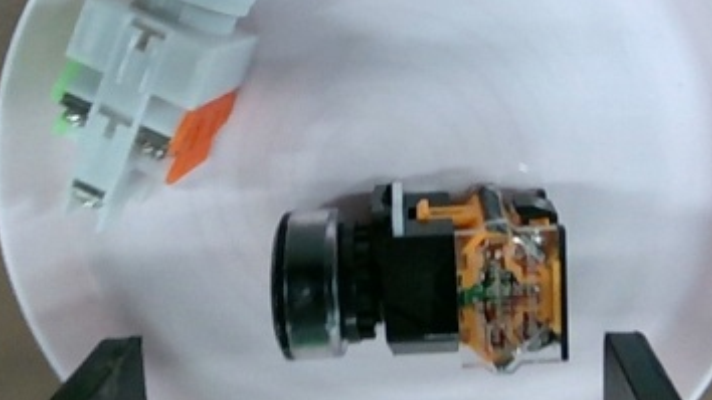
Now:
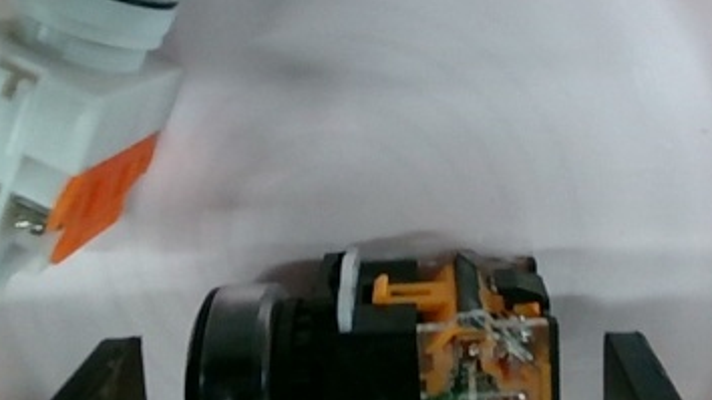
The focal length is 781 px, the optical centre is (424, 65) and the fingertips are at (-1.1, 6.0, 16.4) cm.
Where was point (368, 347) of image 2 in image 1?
[416, 250]
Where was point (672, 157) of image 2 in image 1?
[654, 109]
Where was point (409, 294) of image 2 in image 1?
[445, 213]
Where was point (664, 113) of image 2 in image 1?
[648, 73]
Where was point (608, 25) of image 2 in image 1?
[603, 0]
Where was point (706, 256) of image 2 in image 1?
[681, 189]
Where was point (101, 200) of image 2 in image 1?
[201, 136]
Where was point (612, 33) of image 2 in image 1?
[606, 7]
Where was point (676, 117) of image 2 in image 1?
[658, 76]
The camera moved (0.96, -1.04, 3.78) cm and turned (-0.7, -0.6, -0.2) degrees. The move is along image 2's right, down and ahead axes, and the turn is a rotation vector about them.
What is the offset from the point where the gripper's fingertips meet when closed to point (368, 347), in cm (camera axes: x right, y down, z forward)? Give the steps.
Match in image 1: (416, 250)
Lens distortion: small
With the camera's turn undone = (416, 250) rotated by (0.7, 0.6, 0.2) degrees = (424, 240)
Disparity in y = 240 - 347 = -107 px
Pixels from centre = 240 - 65 = 175 px
Depth = (focal length * move down - pixels from centre * move ahead) / disparity = (781 * (-1.04) - 175 * 3.78) / (-107) = (-812.24 - 661.5) / (-107) = -1473.74 / (-107) = 13.8 cm
Right of the camera = (x - centre x) * depth / focal length = (368 - 424) * 13.8 / 781 = -1.0 cm
Down from the camera = (y - centre y) * depth / focal length = (347 - 65) * 13.8 / 781 = 5.0 cm
Offset = (right, down, depth) - fingertips = (-1.0, 5.0, 13.8) - (-1.1, 6.0, 16.4) = (0.1, -1.0, -2.6) cm
Between the fingers? maybe
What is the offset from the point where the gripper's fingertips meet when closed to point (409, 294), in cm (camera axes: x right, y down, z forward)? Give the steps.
Match in image 1: (445, 213)
Lens distortion: small
With the camera's turn undone = (445, 213) rotated by (0.7, 0.6, 0.2) degrees = (453, 203)
Disparity in y = 203 - 294 = -91 px
Pixels from centre = 203 - 65 = 138 px
Depth = (focal length * move down - pixels from centre * move ahead) / disparity = (781 * (-1.04) - 138 * 3.78) / (-91) = (-812.24 - 521.64) / (-91) = -1333.88 / (-91) = 14.7 cm
Right of the camera = (x - centre x) * depth / focal length = (409 - 424) * 14.7 / 781 = -0.3 cm
Down from the camera = (y - centre y) * depth / focal length = (294 - 65) * 14.7 / 781 = 4.3 cm
Offset = (right, down, depth) - fingertips = (-0.3, 4.3, 14.7) - (-1.1, 6.0, 16.4) = (0.8, -1.7, -1.7) cm
Between the fingers? no
